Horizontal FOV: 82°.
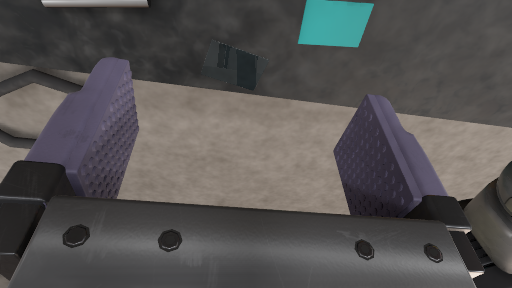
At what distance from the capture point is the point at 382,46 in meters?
0.482

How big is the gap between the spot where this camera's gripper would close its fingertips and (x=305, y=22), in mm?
366

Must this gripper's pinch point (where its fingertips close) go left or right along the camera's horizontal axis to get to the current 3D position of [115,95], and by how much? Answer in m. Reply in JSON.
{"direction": "left", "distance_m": 0.043}

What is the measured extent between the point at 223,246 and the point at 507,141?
2.682 m

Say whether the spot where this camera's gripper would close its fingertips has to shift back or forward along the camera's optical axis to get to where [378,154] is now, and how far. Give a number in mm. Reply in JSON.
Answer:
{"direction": "back", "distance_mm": 20}

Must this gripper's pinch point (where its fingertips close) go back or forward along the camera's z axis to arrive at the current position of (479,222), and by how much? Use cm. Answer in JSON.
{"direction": "forward", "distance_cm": 13.0}

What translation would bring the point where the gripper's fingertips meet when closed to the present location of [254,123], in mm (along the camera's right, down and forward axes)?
(-6, -115, 1728)

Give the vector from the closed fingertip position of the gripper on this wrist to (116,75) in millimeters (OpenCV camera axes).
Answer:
(-44, -10, -29)

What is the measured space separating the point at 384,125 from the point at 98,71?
105 millimetres

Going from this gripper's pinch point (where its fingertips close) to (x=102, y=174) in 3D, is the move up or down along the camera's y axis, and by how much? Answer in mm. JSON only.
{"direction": "down", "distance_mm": 24}

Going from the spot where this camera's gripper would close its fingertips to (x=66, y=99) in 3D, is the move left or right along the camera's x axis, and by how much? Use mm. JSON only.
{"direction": "left", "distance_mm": 54}

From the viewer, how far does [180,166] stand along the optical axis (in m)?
2.162

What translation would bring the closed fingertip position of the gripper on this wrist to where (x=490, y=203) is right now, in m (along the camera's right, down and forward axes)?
(0.203, 0.065, 0.120)

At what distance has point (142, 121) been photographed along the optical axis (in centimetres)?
181.4

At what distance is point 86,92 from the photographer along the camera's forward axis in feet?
0.304

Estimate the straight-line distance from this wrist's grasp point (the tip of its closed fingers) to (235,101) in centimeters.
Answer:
161.1

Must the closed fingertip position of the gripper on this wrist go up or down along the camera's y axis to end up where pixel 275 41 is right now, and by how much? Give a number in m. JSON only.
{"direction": "up", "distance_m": 0.149}

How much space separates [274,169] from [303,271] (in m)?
2.176

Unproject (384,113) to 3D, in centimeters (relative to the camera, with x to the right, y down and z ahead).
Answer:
(5.1, -1.2, 11.6)

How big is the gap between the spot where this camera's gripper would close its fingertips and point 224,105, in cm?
163.4
